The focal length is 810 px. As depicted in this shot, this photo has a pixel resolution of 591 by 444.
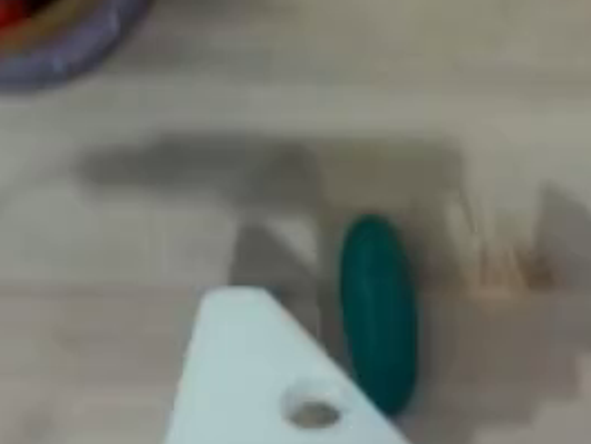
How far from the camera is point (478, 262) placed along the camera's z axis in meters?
0.39

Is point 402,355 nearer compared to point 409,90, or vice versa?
point 402,355

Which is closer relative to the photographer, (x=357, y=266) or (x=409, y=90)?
(x=357, y=266)

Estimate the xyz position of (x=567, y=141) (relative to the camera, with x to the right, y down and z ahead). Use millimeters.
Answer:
(139, -41, 402)

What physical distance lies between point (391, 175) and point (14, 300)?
180 mm

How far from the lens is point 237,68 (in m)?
0.40

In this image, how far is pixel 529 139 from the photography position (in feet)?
1.32

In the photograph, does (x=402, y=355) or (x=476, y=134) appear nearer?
(x=402, y=355)

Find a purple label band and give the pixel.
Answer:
(85, 32)

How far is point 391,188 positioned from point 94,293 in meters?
0.14

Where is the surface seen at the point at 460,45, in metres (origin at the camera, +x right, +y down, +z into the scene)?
(0.084, -0.090, 0.406)

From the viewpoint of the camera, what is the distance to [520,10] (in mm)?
410

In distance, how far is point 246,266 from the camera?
1.273 feet

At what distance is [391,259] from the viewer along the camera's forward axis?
368mm

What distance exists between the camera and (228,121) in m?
0.40

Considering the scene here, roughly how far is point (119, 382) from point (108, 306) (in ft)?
0.11

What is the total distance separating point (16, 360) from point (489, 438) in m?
0.22

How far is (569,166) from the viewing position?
400mm
